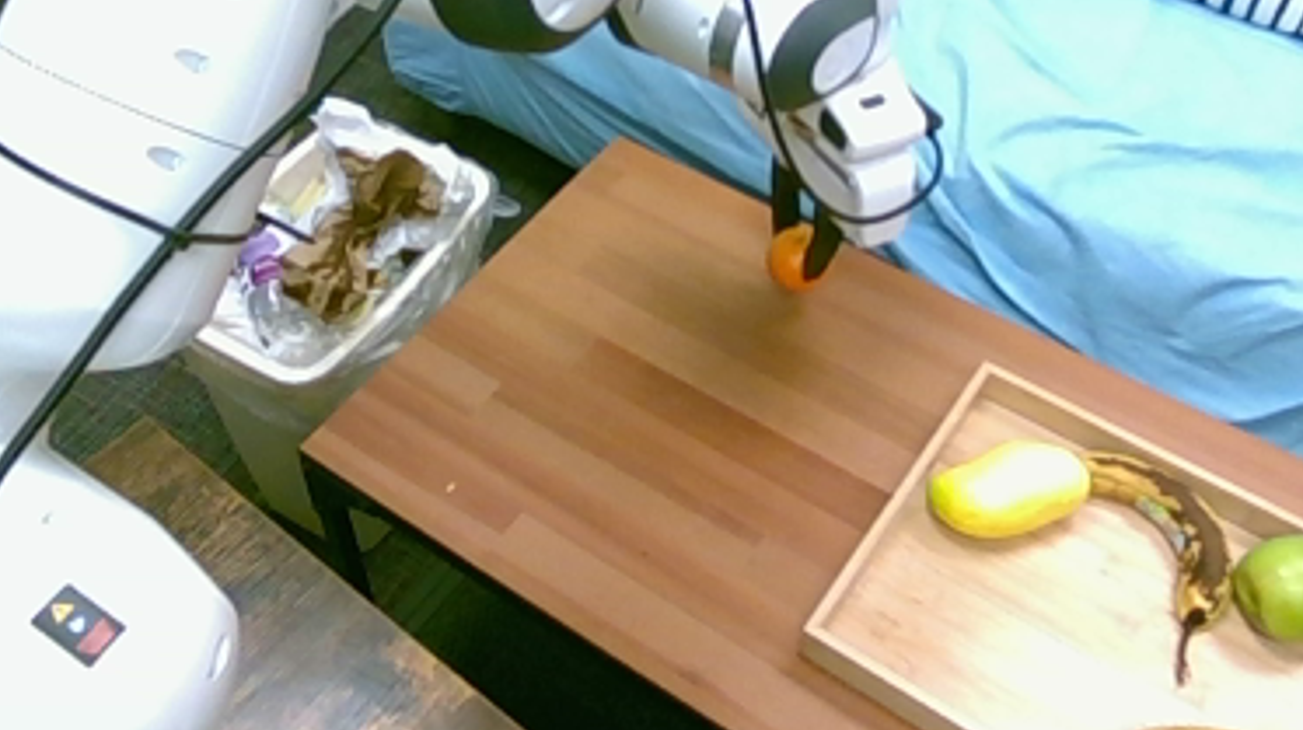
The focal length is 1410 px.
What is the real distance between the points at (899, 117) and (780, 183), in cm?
17.4
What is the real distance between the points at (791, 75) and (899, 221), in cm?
19.5
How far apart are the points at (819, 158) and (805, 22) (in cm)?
19.5
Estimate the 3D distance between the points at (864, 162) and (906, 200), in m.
0.050
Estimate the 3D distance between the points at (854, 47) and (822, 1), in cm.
4.4
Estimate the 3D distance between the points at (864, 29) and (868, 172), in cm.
12.4
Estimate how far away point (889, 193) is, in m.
1.029
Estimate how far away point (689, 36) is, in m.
0.942
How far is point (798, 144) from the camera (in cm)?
110.4
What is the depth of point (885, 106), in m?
1.017
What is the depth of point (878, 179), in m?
1.020
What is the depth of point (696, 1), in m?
0.935
